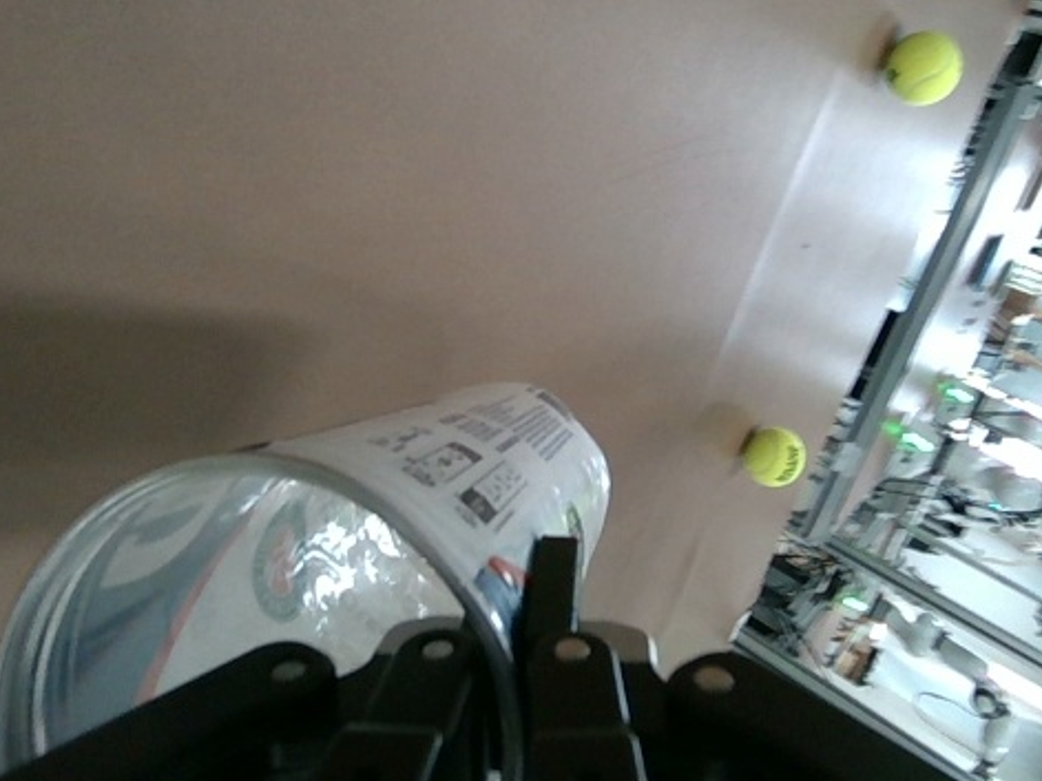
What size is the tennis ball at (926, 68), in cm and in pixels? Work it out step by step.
Real size ≈ 7.1 cm
Edge pixels: (900, 42), (950, 92)
Size in pixels = √((950 - 900)² + (92 - 42)²) = 71 px
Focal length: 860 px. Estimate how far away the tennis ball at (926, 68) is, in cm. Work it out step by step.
Distance = focal length × real size / size in pixels = 860 × 7.1 / 71 = 86.0 cm
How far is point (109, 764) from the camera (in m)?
0.093
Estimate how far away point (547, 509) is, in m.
0.172
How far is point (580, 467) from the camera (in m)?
0.210
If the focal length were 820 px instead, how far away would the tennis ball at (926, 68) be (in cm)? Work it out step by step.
Distance = focal length × real size / size in pixels = 820 × 7.1 / 71 = 82.0 cm
